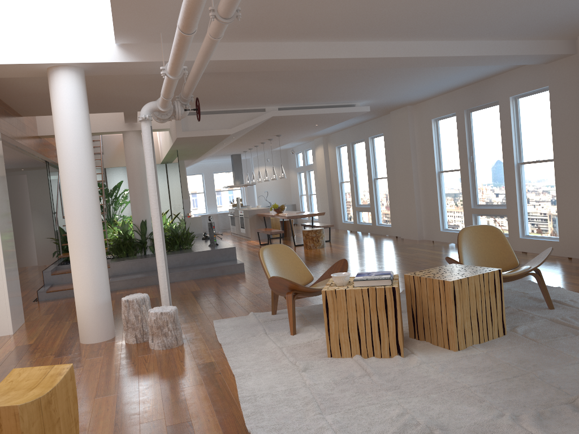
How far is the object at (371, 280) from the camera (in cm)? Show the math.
Opposite edges: (353, 279), (393, 278)
Physical size: about 30.6 cm
Size in pixels = sqrt((393 - 353)^2 + (279 - 278)^2) = 40 px
Focal length: about 500 px
Depth = focal length * physical size / size in pixels = 500 * 30.6 / 40 = 382.5 cm
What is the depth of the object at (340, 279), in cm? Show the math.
Opposite edges: (331, 275), (350, 275)
Physical size: about 14.7 cm
Size in pixels = 350 - 331 = 19 px
Depth = focal length * physical size / size in pixels = 500 * 14.7 / 19 = 386.8 cm
